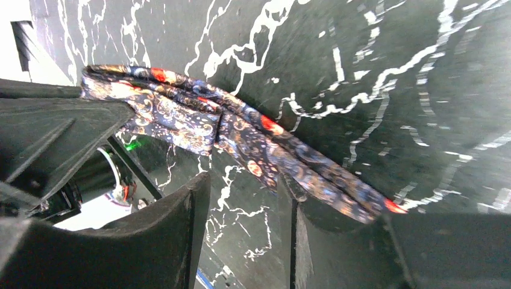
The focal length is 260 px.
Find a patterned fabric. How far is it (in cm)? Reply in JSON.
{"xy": [190, 114], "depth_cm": 17.5}
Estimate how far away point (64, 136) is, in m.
0.160
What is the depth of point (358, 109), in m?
0.140
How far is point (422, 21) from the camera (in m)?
0.111
